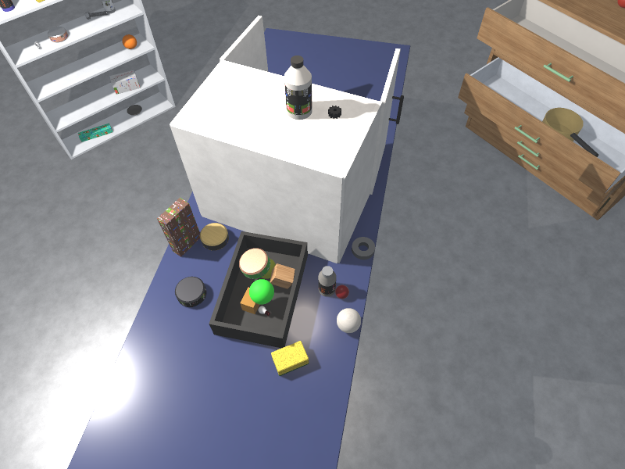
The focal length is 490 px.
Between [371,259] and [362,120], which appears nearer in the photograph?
[362,120]

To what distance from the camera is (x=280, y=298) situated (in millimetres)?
1395

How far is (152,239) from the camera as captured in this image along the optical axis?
2.459 metres

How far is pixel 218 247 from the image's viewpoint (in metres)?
1.476

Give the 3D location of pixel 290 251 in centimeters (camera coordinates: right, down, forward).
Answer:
(-6.7, 5.0, 145.4)

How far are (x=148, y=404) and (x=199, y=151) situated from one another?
2.178 ft

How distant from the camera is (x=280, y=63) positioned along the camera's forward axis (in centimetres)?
198.2

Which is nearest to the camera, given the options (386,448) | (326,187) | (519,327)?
(326,187)

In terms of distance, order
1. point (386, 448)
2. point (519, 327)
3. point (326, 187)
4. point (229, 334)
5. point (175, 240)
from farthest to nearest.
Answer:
1. point (519, 327)
2. point (386, 448)
3. point (175, 240)
4. point (229, 334)
5. point (326, 187)

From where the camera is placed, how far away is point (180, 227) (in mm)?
1397

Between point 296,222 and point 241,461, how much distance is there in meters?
0.624

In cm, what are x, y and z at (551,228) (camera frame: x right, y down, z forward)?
(121.2, -3.0, 246.6)

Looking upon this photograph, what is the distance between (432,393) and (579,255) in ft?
3.432

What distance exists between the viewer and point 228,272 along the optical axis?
1362 mm

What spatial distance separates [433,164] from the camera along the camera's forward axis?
2.712m

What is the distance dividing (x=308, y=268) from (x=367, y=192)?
31.3 cm

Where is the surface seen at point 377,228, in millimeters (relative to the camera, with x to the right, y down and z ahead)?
(205, -18, 1528)

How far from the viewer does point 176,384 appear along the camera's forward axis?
1.266 meters

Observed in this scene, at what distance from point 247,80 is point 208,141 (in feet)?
0.747

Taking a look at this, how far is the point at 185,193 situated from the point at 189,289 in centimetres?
134.1

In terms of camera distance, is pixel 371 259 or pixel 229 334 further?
pixel 371 259

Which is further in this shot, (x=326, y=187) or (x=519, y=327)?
(x=519, y=327)

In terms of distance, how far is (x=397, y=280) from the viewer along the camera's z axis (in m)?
2.314
